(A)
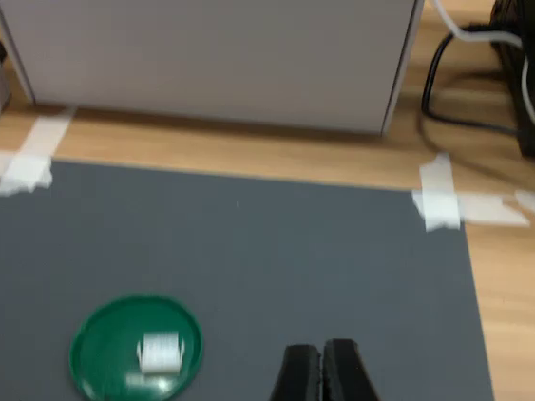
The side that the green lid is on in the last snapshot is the left.
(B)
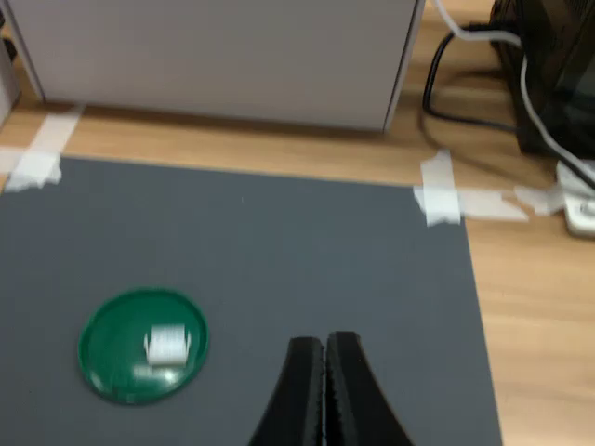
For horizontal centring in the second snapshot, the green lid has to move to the right.
